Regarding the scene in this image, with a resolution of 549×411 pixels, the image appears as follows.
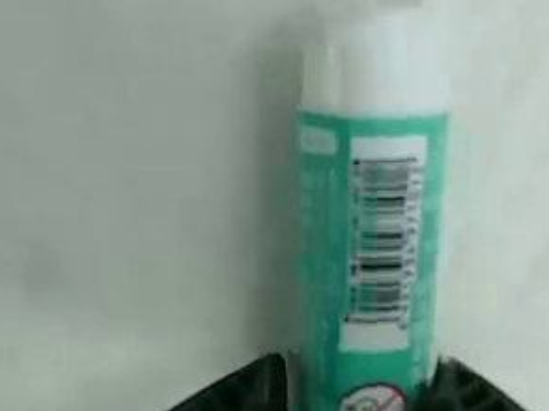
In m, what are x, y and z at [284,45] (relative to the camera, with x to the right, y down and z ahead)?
(0.002, -0.022, 0.120)

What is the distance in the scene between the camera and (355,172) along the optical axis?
106mm

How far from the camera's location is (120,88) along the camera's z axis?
123 millimetres

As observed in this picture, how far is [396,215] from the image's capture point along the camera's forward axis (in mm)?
107

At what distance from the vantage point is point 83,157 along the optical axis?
12.6cm

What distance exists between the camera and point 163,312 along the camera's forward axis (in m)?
0.13

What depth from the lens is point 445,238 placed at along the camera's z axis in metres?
0.12

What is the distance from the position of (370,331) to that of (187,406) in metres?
0.03

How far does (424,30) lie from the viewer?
10.5cm

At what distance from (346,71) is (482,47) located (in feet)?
0.08

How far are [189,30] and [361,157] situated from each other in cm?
3.3

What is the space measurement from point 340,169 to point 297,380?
1.38 inches

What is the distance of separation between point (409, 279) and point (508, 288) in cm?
2.6

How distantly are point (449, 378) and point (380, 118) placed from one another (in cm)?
4.0

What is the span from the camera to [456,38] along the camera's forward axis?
11.8 cm

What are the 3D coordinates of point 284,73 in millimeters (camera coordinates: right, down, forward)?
(2, -19, 121)

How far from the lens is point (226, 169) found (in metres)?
0.12

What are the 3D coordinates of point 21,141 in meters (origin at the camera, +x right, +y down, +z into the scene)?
(-0.036, -0.009, 0.126)
